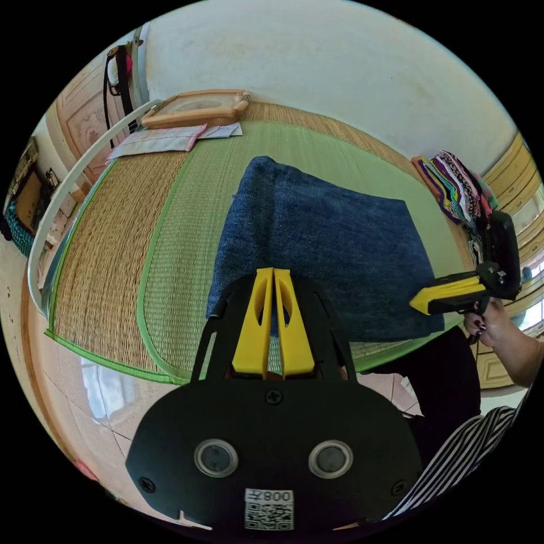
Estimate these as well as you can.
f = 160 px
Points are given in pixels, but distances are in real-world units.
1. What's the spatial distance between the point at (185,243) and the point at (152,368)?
28.0 centimeters or so.
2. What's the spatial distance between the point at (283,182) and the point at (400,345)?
50.8 centimeters or so.
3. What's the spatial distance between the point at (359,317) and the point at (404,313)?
15.5 centimeters or so.
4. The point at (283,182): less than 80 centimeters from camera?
Yes
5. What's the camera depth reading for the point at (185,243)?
Maybe 32.9 centimeters.
